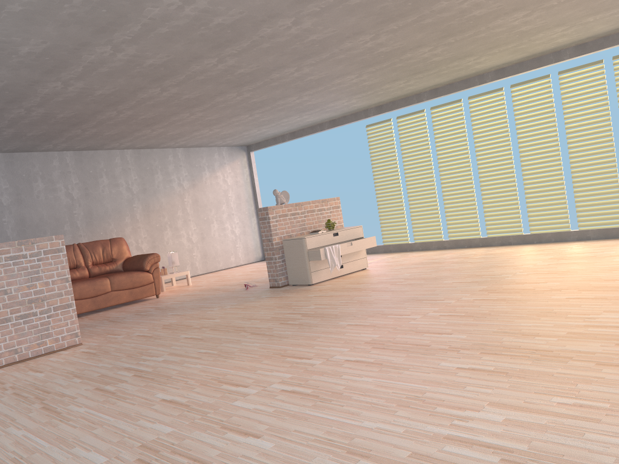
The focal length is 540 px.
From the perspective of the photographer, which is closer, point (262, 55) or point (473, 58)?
point (262, 55)

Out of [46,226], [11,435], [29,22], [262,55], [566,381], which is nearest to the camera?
[566,381]

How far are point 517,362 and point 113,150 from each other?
26.8ft

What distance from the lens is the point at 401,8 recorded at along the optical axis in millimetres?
4425

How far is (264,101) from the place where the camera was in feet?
23.8

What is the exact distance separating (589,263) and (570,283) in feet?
3.34

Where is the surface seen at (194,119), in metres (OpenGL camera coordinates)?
(-1.65, 1.62, -7.71)

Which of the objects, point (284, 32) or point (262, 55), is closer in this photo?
point (284, 32)

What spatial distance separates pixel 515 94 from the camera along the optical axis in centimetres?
737

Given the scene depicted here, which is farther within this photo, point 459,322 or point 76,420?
point 459,322

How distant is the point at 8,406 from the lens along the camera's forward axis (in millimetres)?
3369

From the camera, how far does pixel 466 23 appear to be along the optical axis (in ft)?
16.8

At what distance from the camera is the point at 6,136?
6951mm

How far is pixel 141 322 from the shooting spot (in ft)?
19.2

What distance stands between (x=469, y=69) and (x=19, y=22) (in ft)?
18.0

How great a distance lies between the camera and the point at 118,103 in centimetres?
612

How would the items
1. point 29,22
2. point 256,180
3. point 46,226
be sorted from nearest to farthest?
point 29,22
point 46,226
point 256,180

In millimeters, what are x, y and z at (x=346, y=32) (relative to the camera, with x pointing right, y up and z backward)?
(330, 1801, -4833)

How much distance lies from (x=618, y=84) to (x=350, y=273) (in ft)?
13.2

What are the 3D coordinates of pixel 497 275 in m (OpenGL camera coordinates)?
(1.89, -0.44, -5.41)

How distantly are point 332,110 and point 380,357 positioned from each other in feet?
20.1

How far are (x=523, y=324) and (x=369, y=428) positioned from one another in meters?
1.67

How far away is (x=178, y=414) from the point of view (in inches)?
108
